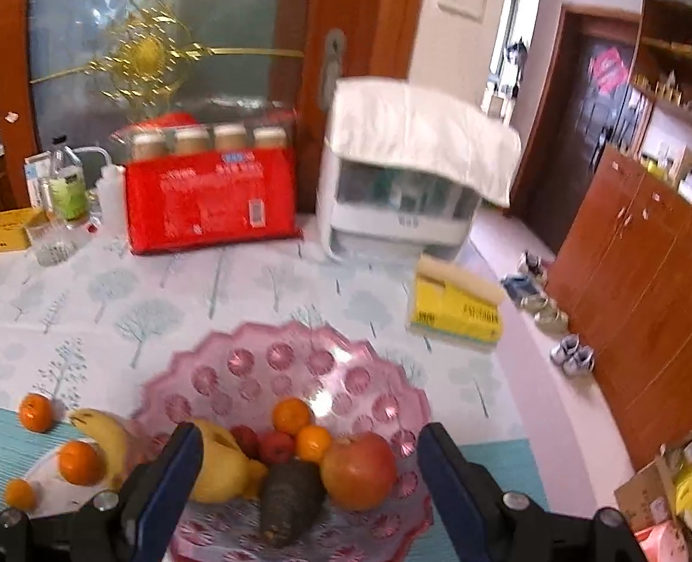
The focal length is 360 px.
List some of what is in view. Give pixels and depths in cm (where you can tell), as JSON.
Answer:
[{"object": "yellow pear-like fruit", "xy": [220, 471], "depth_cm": 22.8}, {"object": "red apple", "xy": [359, 471], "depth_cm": 25.3}, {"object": "pink glass bowl", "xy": [250, 374]}, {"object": "dark avocado", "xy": [288, 501], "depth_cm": 23.9}]

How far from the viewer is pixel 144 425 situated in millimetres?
254

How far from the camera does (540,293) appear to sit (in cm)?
204.7

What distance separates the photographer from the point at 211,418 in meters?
0.318

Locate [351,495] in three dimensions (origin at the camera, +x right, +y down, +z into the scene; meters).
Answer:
(0.008, 0.167, 0.248)

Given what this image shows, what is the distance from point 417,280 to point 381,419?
0.773 feet

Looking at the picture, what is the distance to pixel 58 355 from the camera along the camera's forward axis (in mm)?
351

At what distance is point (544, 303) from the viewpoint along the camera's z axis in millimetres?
1956

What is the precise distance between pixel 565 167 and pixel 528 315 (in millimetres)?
1526

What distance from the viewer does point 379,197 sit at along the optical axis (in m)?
0.541

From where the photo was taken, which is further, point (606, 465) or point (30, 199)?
point (606, 465)

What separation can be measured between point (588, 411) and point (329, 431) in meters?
1.669

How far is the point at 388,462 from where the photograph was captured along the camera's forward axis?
0.267m

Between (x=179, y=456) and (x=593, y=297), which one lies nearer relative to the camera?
(x=179, y=456)

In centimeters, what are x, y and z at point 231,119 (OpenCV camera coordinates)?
(-21.9, -33.1, 64.7)

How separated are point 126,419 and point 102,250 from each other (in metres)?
0.366

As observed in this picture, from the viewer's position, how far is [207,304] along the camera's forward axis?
1.564 ft

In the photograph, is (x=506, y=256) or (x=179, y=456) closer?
(x=179, y=456)
